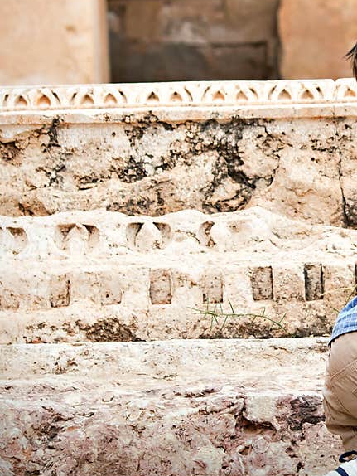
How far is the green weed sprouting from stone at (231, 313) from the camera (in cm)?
569.1
